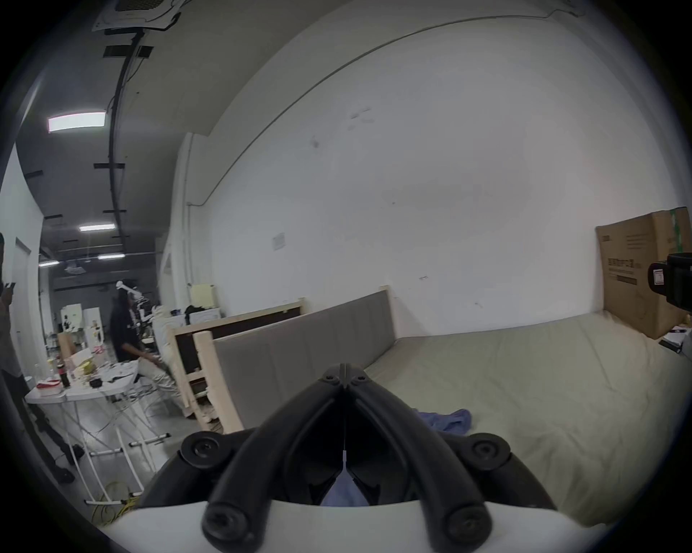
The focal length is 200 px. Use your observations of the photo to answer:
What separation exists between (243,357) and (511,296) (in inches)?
53.83

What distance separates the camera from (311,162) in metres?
1.745

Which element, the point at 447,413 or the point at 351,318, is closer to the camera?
the point at 447,413

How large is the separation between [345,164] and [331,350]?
1442 millimetres

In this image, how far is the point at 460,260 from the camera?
3.737ft

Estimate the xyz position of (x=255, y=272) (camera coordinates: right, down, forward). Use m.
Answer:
(-1.127, -0.058, 2.392)

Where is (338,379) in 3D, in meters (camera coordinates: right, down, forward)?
(-0.004, 0.048, 0.088)

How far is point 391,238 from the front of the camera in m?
1.393

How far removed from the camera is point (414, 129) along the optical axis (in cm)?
118.1

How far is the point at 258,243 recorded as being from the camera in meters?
2.308

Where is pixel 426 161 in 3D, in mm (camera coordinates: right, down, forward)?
(542, -791, 1180)

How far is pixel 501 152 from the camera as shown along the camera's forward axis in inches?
34.61

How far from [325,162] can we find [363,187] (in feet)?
1.615

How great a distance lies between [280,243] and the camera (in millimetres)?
2065

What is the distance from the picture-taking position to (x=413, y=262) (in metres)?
1.319

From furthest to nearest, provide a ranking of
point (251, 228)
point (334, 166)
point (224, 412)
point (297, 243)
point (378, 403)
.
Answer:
point (251, 228), point (297, 243), point (334, 166), point (224, 412), point (378, 403)

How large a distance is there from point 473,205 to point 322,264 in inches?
49.63

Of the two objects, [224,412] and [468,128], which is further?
[468,128]

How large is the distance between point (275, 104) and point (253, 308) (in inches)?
109.76

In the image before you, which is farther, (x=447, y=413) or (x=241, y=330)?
(x=241, y=330)

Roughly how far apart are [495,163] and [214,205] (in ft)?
13.466

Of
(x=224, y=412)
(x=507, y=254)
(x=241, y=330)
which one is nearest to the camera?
(x=224, y=412)

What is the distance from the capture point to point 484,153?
37.28 inches
